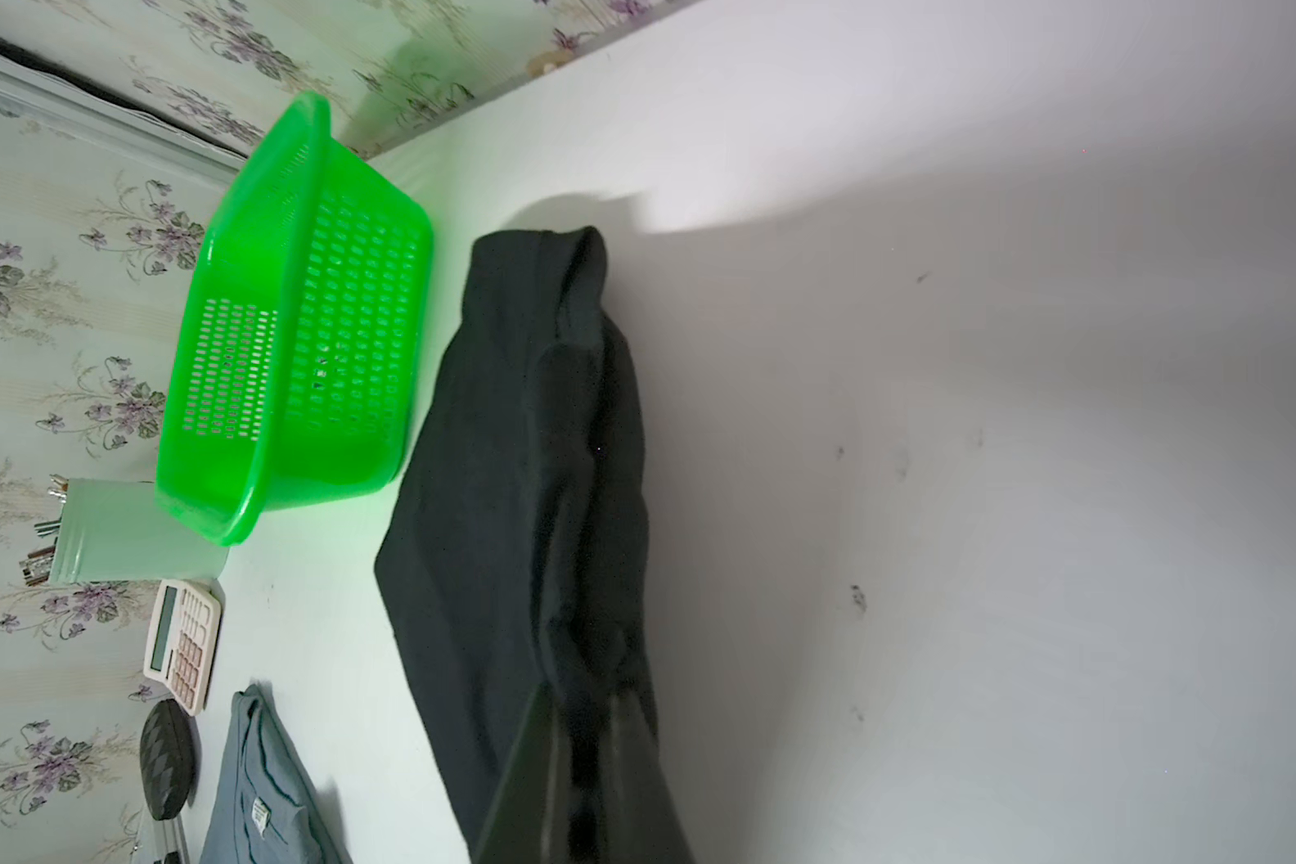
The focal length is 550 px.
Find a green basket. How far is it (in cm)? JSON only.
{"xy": [291, 389], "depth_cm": 30.5}
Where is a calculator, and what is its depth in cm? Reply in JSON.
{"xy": [182, 632], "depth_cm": 67.0}
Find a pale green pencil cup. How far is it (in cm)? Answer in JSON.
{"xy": [122, 539], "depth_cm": 59.8}
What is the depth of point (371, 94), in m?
0.48
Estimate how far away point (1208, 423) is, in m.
0.12
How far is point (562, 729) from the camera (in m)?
0.08
